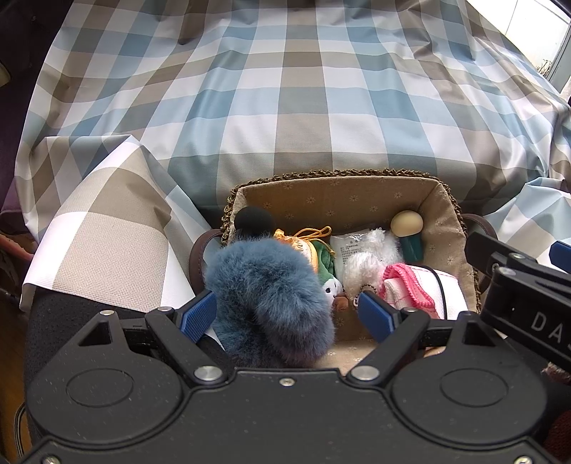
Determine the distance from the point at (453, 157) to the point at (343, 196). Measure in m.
~0.155 m
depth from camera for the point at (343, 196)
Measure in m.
~0.273 m
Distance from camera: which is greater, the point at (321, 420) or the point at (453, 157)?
The point at (453, 157)
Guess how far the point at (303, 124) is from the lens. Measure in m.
~0.297 m
